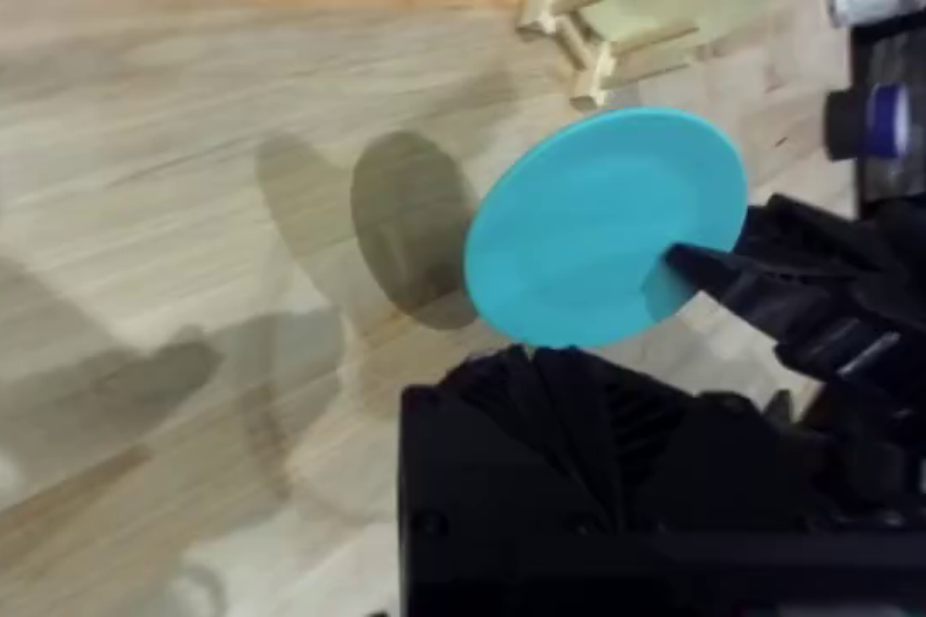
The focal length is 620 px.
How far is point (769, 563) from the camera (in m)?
0.111
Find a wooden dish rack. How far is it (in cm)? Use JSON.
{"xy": [607, 31], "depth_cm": 40.1}
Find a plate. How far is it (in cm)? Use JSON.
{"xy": [607, 223], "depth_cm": 25.1}
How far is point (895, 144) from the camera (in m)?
0.786
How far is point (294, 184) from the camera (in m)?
0.268
